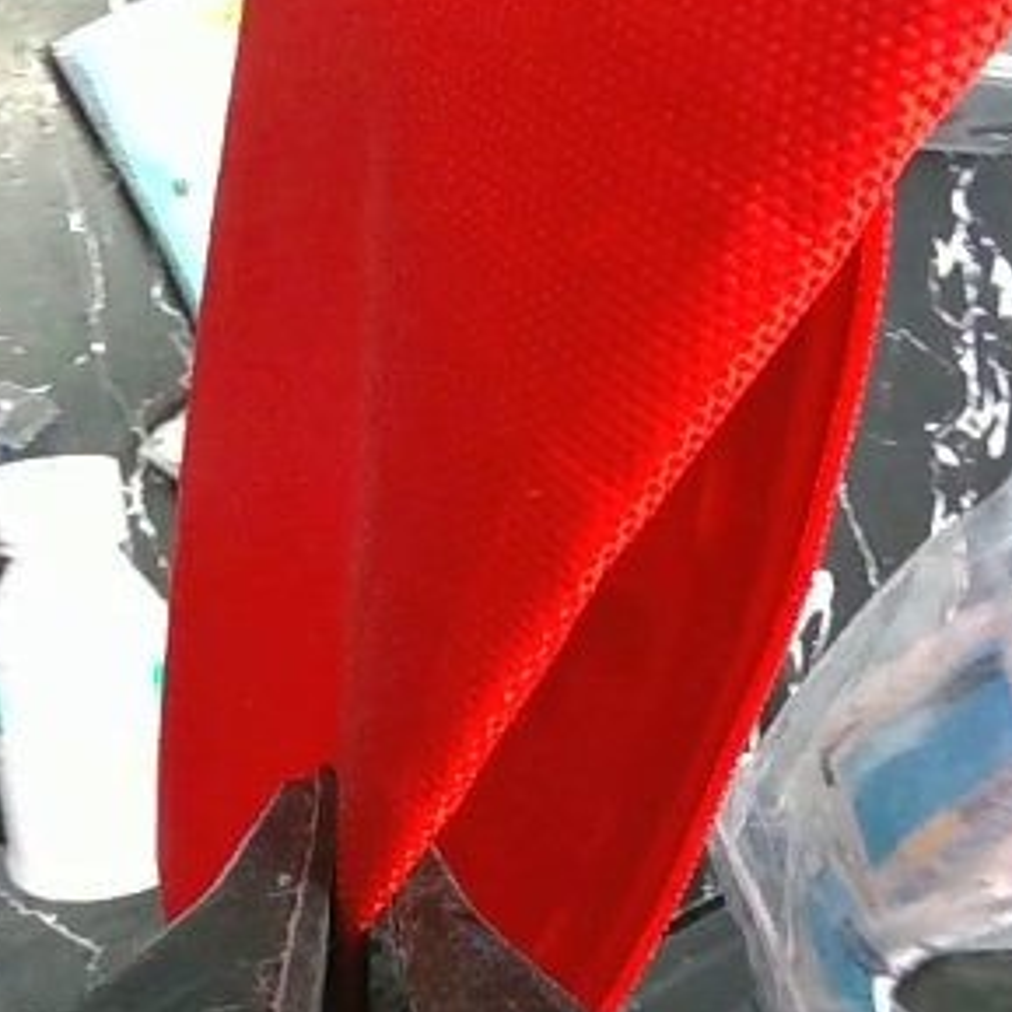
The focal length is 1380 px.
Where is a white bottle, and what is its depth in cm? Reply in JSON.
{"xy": [68, 635], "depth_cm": 30.4}
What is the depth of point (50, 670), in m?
0.303
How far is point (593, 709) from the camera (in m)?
0.160
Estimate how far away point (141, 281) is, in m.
0.339
